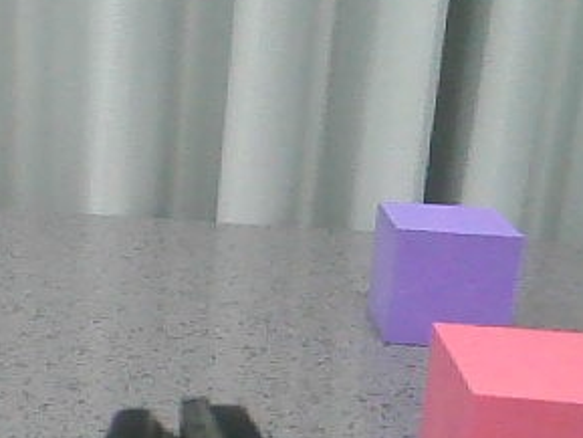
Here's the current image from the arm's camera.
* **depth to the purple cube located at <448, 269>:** 19 inches
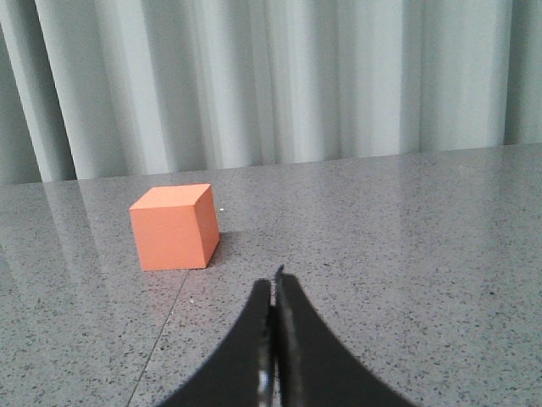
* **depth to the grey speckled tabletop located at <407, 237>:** 16 inches
